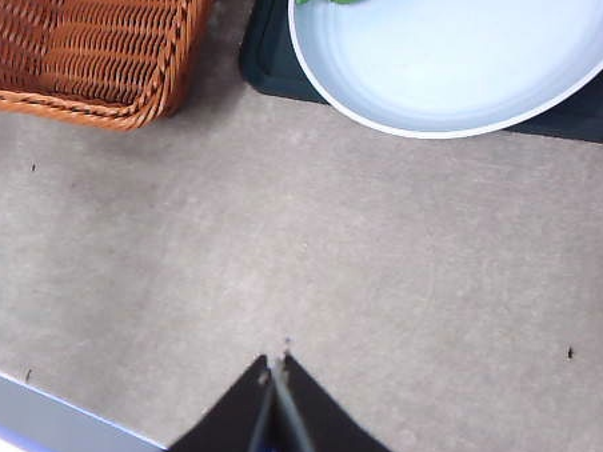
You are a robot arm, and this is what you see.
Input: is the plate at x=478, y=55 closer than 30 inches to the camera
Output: Yes.
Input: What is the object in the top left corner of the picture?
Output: A woven basket.
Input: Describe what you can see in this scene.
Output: A woven basket and a round, shallow dish resting on a dark tray sit along the top of a mottled surface, with a bit of something green at the dish's edge. Most of the surface in the middle is bare apart from a few small dark specks. The dark tips of a gripper reach in from the bottom.
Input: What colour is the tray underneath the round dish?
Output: The tray is a very dark, almost black colour.
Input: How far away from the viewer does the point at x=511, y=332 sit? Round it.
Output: About 13 inches.
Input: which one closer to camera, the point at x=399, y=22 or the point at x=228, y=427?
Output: The point at x=228, y=427.
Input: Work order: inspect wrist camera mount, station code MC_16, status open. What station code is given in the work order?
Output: MC_16
